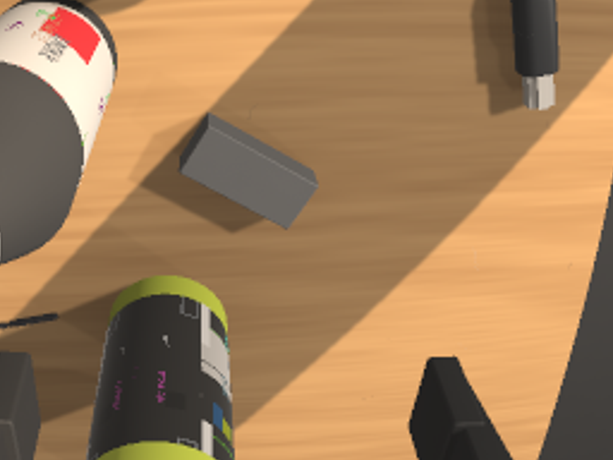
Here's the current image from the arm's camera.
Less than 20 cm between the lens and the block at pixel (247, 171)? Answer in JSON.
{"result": false}

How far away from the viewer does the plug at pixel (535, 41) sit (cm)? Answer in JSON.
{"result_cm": 27.5}

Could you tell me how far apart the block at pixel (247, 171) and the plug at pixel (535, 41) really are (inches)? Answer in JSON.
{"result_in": 4.9}

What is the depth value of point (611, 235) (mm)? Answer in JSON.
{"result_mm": 1355}

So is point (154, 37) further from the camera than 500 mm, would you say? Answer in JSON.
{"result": false}

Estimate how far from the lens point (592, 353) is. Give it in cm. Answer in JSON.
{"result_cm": 149.9}

